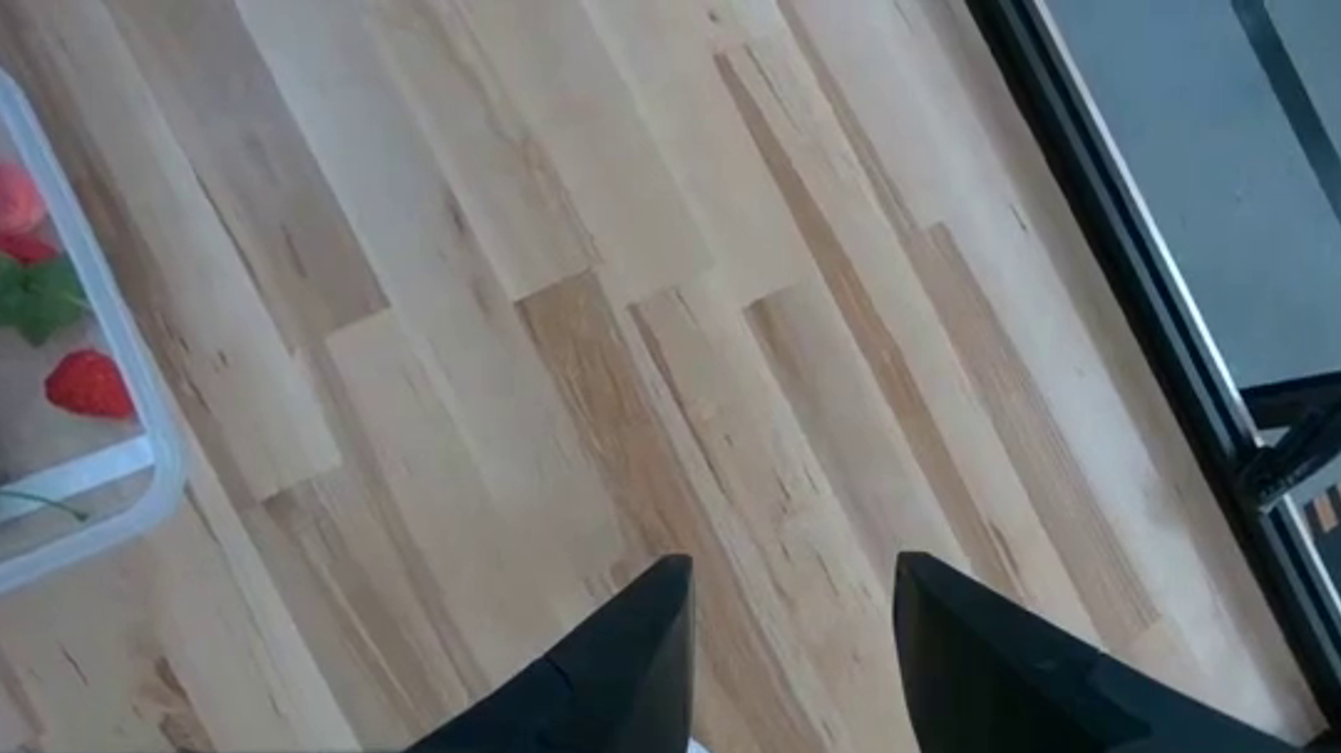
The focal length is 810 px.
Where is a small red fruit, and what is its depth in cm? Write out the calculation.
Pixel: (85, 388)
Opposite edges: (87, 413), (98, 351)
Apparent span = √((98 − 87)² + (413 − 351)²) = 63 px
Physical span ≈ 2.3 cm
Depth = focal length × physical span / apparent span = 810 × 2.3 / 63 = 29.6 cm
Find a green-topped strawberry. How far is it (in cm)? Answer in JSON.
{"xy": [26, 287], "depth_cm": 28.0}
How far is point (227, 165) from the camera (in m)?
0.325
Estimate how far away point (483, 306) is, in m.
0.344
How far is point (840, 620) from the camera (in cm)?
36.8
